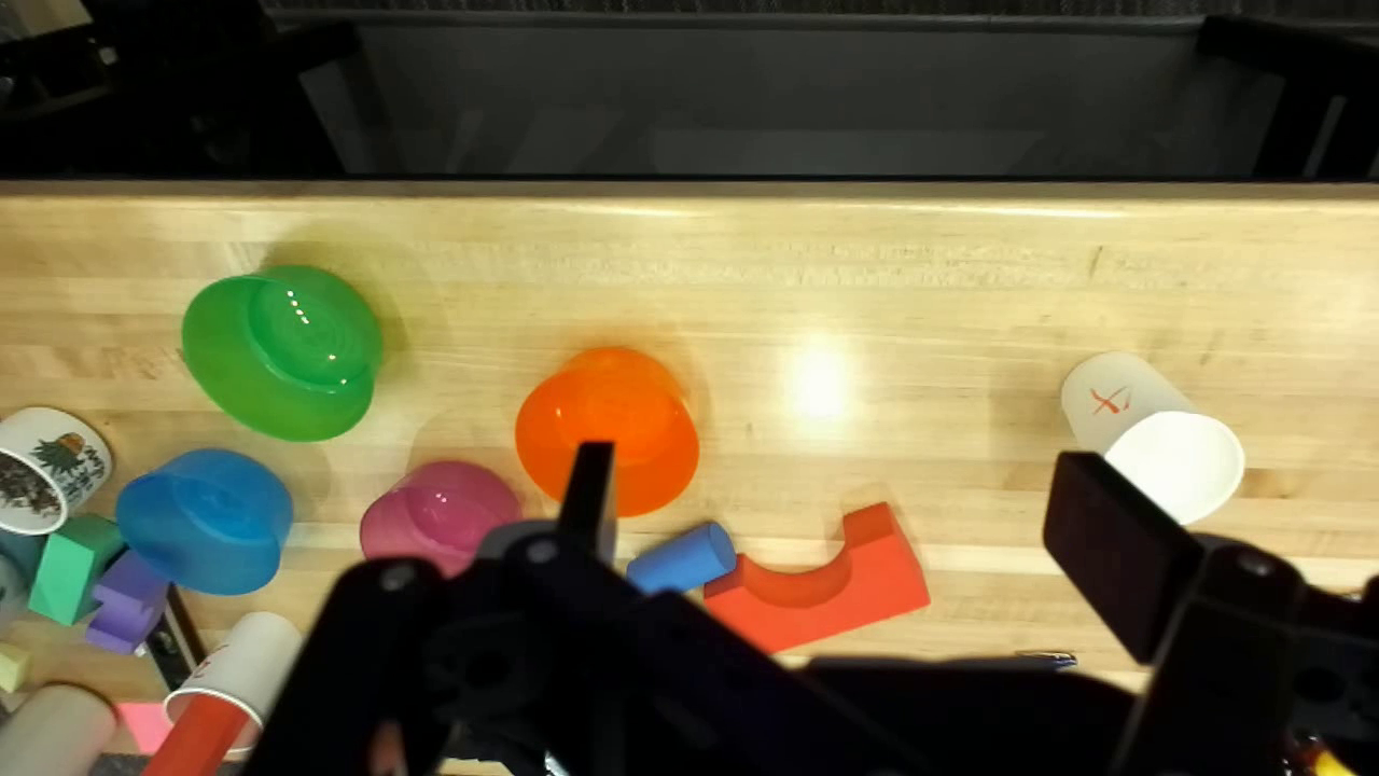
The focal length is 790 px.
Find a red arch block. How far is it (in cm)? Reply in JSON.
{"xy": [782, 610], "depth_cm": 58.2}
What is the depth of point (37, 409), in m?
0.574
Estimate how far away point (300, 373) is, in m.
0.540
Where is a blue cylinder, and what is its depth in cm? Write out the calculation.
Location: (696, 556)
Edges: (670, 540), (692, 587)
Size in pixels = sqrt((692 - 670)^2 + (587 - 540)^2) = 52 px
Real size ≈ 3.8 cm
Distance from the camera = focal length * real size / size in pixels = 790 * 3.8 / 52 = 57.7 cm
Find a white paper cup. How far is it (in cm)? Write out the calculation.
Location: (50, 443)
Edges: (56, 410), (56, 529)
Size in pixels = 529 - 410 = 119 px
Real size ≈ 8.6 cm
Distance from the camera = focal length * real size / size in pixels = 790 * 8.6 / 119 = 57.1 cm
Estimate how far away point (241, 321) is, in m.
0.514
